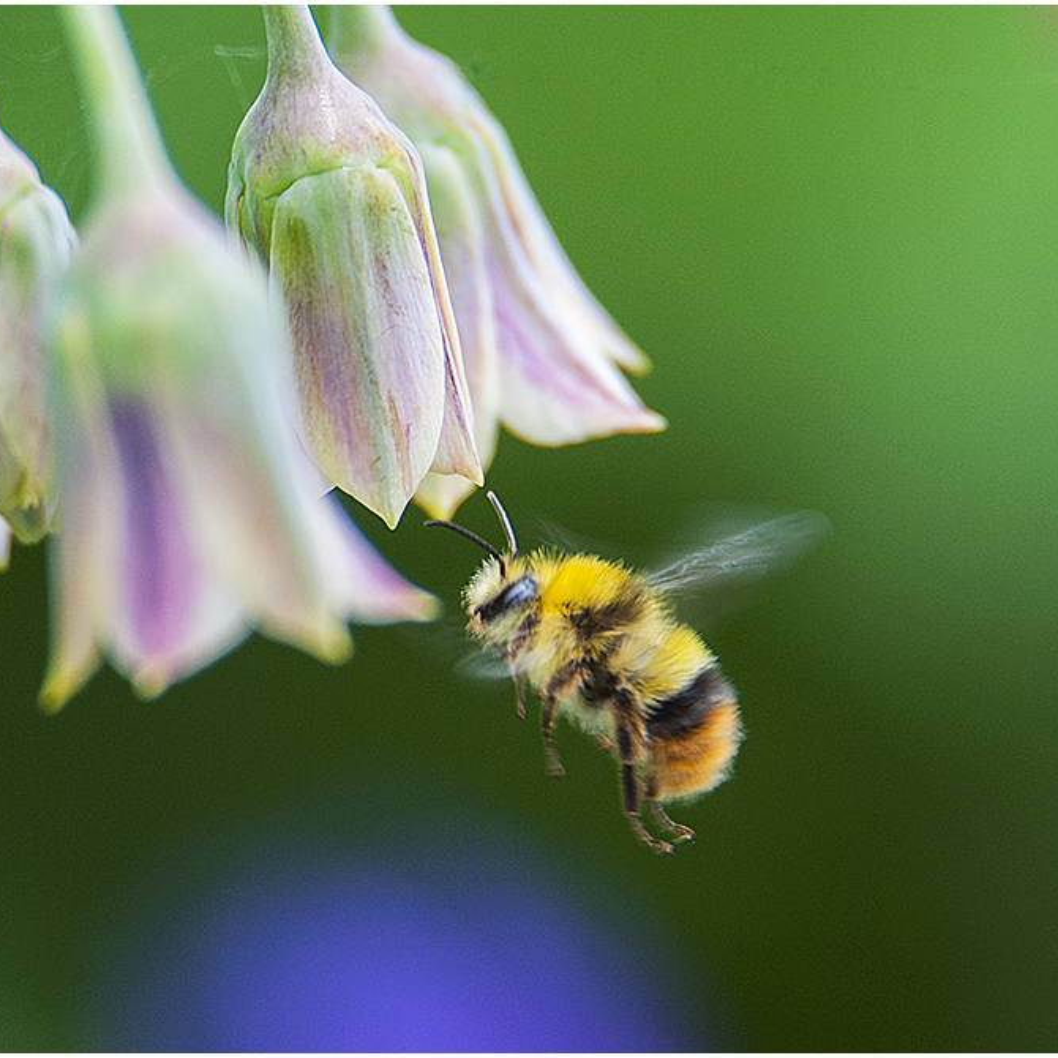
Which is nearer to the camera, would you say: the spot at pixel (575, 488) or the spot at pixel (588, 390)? spot at pixel (588, 390)
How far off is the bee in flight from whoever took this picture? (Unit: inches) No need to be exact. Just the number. 3
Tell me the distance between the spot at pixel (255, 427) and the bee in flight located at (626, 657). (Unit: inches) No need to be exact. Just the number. 1
